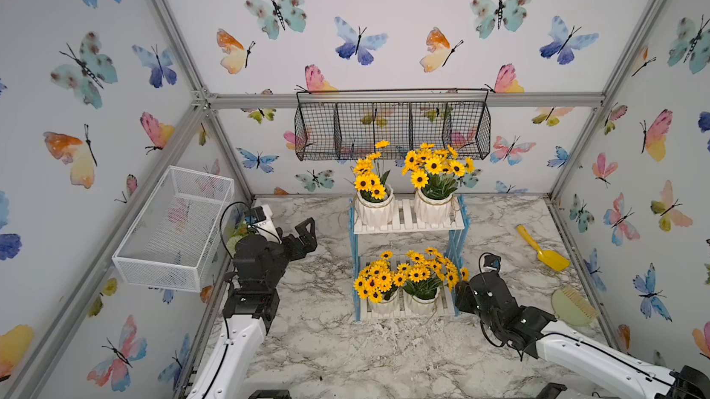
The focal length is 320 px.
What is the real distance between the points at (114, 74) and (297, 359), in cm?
78.0
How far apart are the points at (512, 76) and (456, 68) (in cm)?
16.9
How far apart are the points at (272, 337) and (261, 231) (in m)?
0.385
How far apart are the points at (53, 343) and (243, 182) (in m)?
0.787
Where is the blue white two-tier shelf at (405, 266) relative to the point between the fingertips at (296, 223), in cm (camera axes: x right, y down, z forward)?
26.8, 11.0, 4.0
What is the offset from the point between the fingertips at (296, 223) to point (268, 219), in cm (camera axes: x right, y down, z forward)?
-3.0, -0.8, -10.6
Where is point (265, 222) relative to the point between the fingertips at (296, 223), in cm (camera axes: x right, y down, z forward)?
-3.7, -0.1, -10.6
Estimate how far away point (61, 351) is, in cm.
49.7
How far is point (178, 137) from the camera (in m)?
0.825
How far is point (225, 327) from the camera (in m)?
0.531
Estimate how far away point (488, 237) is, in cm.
110.8
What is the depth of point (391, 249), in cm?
107.9
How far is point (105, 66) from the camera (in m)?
0.658
